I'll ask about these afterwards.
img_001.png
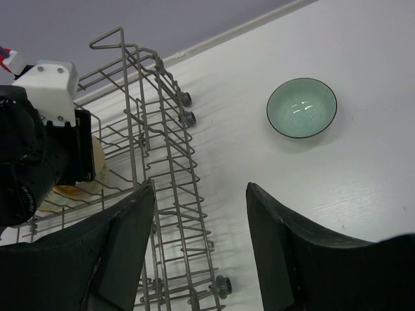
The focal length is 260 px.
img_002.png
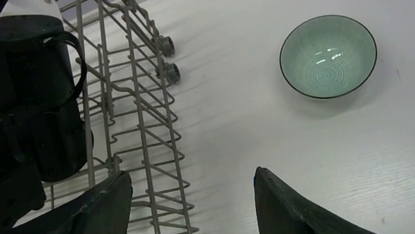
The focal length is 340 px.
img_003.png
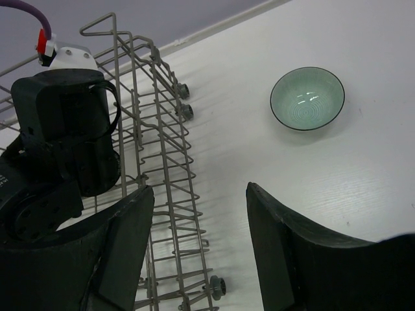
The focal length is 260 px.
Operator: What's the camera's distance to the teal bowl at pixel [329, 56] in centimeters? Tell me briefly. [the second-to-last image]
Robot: 45.4 centimetres.
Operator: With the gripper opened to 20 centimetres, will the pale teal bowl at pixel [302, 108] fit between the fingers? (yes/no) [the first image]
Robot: Yes
